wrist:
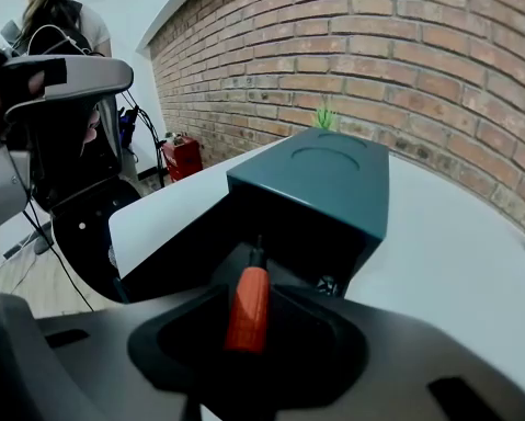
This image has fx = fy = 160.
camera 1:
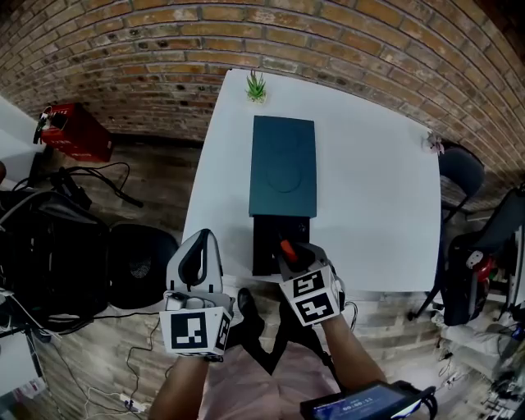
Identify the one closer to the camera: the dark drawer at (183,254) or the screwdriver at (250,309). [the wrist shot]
screwdriver

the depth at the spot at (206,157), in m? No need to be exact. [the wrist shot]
1.14

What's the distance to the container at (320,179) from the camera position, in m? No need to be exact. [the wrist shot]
0.15

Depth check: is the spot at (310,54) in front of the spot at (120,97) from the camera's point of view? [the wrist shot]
yes

